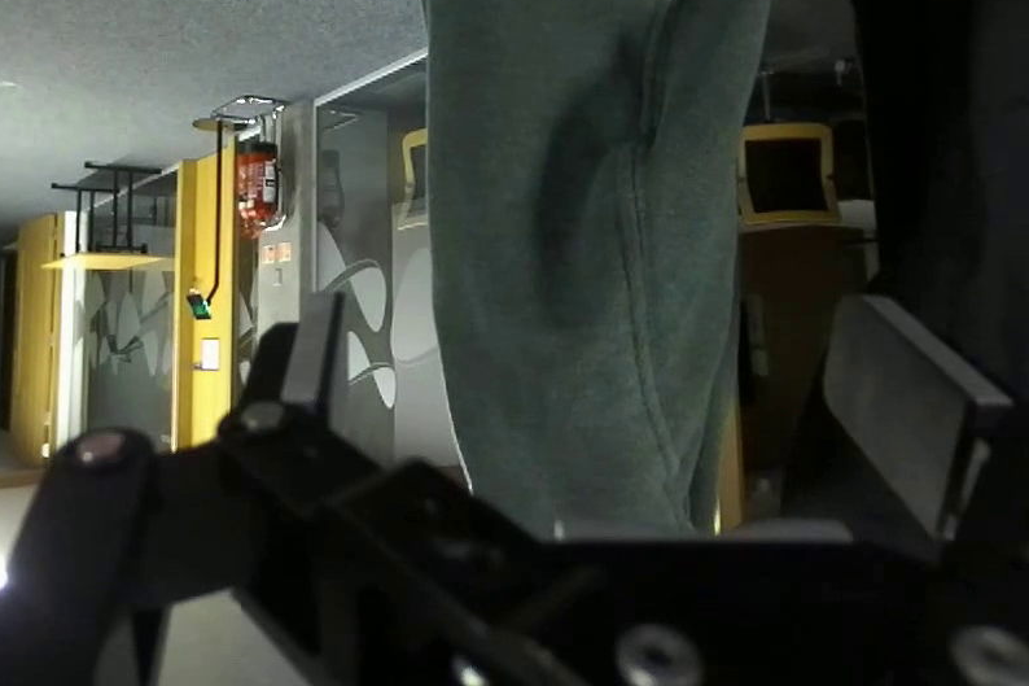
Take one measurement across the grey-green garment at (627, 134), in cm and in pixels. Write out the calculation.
Actual size ≈ 8.3 cm
Edges: (429, 151), (739, 125)
Apparent size = sqrt((739 - 429)^2 + (151 - 125)^2) = 311 px
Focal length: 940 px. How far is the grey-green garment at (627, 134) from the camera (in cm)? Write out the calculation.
Distance = focal length * actual size / apparent size = 940 * 8.3 / 311 = 25.1 cm
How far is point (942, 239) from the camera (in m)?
0.33
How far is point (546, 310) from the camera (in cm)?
24.1
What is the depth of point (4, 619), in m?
0.08
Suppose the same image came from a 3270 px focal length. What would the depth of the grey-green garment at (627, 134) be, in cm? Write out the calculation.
Distance = focal length * actual size / apparent size = 3270 * 8.3 / 311 = 87.3 cm
